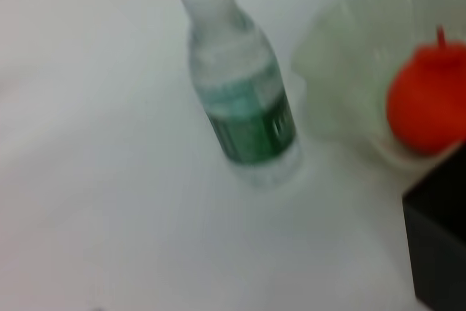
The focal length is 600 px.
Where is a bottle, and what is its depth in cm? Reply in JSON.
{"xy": [236, 77], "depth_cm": 39.1}
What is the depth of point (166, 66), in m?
0.60
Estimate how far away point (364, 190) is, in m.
0.44
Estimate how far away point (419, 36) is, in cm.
53.4
